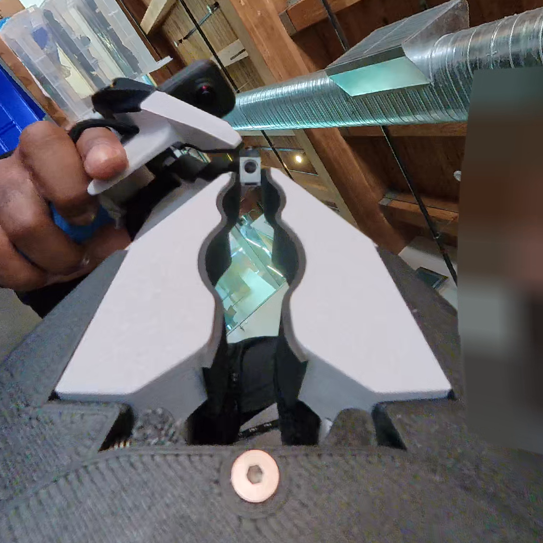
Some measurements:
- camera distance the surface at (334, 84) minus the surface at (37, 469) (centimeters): 250.9
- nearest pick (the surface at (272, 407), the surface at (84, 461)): surface at (84, 461)
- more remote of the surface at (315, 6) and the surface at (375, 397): surface at (315, 6)
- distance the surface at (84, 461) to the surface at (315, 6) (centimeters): 382.5
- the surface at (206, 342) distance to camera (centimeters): 7.4
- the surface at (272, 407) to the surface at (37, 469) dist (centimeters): 31.6
